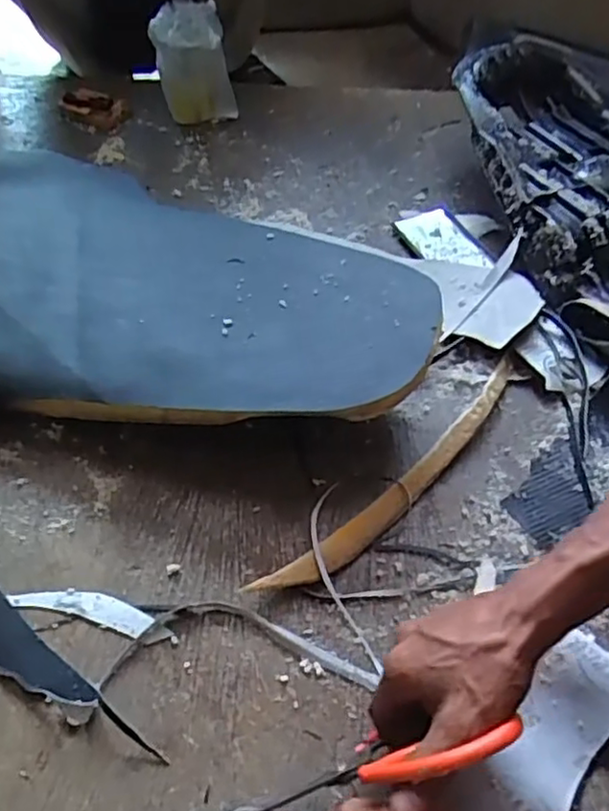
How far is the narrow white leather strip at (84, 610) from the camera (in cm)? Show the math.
Edge pixels: (9, 594), (146, 632)
True size ≈ 11.5 cm
Size in pixels = √((146 − 9)² + (632 − 594)²) = 142 px
Focal length ≈ 650 px
Distance = focal length × true size / size in pixels = 650 × 11.5 / 142 = 52.6 cm
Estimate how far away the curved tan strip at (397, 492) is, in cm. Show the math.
Edge pixels: (254, 592), (512, 364)
True size ≈ 30.8 cm
Size in pixels = √((512 − 254)² + (592 − 364)²) = 344 px
Distance = focal length × true size / size in pixels = 650 × 30.8 / 344 = 58.2 cm
